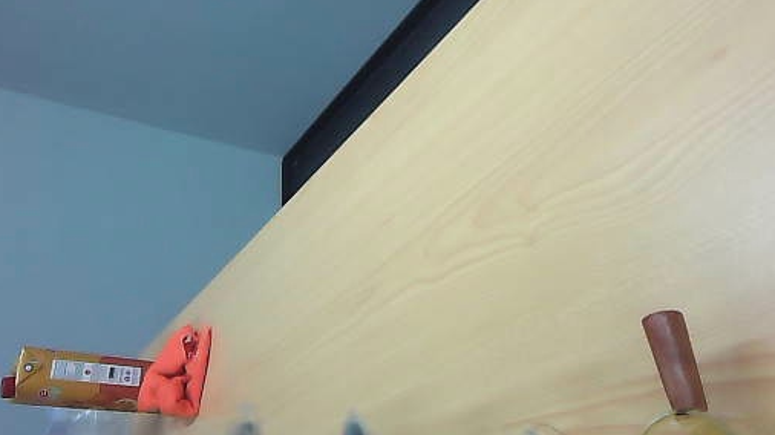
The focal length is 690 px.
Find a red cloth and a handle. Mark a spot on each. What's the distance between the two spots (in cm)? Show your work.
Red cloth: pixel (172, 385), depth ≈ 101.0 cm
Handle: pixel (667, 328), depth ≈ 32.1 cm
Difference across the image ≈ 48.5 cm
Depth difference = 101.0 − 32.1 = 68.9 cm
Distance = √(difference across the image² + depth difference²) = √(48.5² + 68.9²) = 84.3 cm
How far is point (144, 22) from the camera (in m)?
2.004
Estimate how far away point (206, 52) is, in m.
2.145
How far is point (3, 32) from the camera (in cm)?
198.6
